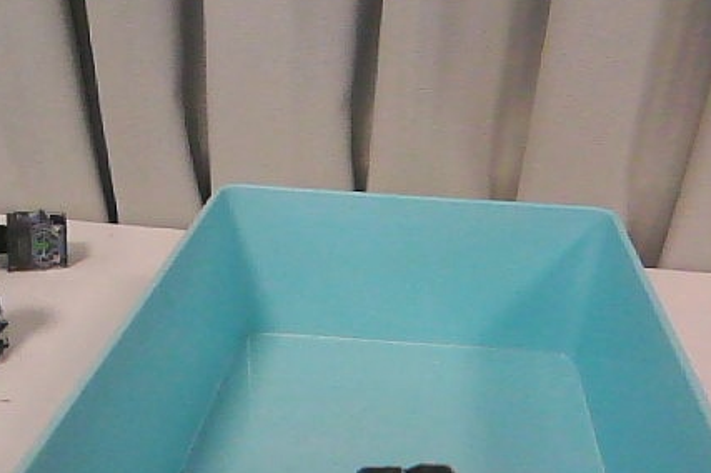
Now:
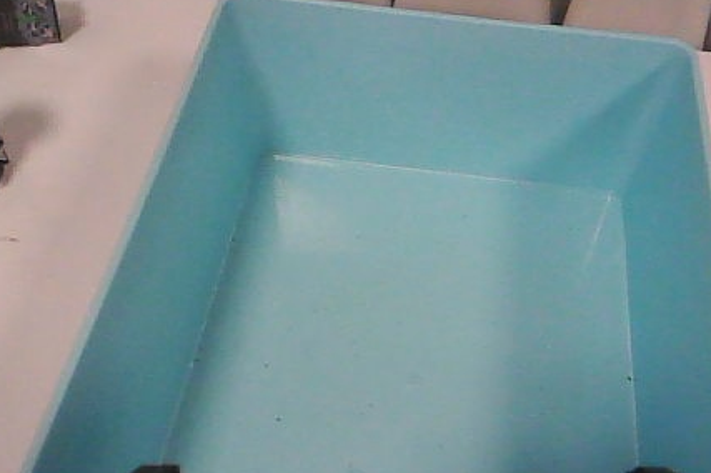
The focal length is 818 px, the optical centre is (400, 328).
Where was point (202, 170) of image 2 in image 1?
[195, 308]
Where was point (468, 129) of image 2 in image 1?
[432, 297]
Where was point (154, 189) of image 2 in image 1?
[155, 290]
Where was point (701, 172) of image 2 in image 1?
[636, 281]
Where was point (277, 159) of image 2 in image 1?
[262, 334]
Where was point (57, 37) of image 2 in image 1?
[64, 263]
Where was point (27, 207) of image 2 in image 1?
[21, 377]
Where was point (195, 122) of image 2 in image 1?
[193, 263]
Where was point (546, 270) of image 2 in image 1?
[514, 409]
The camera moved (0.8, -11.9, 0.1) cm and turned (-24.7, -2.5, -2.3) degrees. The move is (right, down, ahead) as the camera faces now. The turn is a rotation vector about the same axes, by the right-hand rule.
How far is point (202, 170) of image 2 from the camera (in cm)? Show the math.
Same point in image 1: (195, 308)
Lens distortion: small
Without the rotation = (195, 308) rotated by (24.7, 2.5, 2.3) degrees = (221, -79)
Disparity in y = -79 - 170 = -249 px
Pixels from centre = -79 - 328 = -407 px
Depth = (focal length * move down - pixels from centre * move ahead) / disparity = (818 * (-11.9) - (-407) * 0.1) / (-249) = (-9734.2 - (-40.7)) / (-249) = -9693.5 / (-249) = 38.9 cm
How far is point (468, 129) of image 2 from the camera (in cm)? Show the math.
Same point in image 1: (432, 297)
Lens distortion: small
Without the rotation = (432, 297) rotated by (24.7, 2.5, 2.3) degrees = (484, -85)
Disparity in y = -85 - 129 = -214 px
Pixels from centre = -85 - 328 = -413 px
Depth = (focal length * move down - pixels from centre * move ahead) / disparity = (818 * (-11.9) - (-413) * 0.1) / (-214) = (-9734.2 - (-41.3)) / (-214) = -9692.9 / (-214) = 45.3 cm
